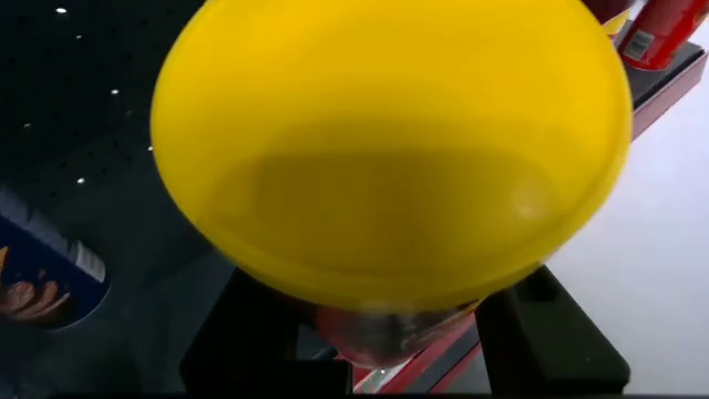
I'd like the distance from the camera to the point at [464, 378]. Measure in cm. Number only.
106.5
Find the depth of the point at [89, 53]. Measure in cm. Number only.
31.4
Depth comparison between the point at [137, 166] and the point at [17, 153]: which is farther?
point at [137, 166]
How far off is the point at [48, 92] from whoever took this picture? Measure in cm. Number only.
31.3
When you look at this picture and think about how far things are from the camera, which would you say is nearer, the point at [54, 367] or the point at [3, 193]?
point at [3, 193]
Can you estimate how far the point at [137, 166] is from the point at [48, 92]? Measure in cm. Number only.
10.3
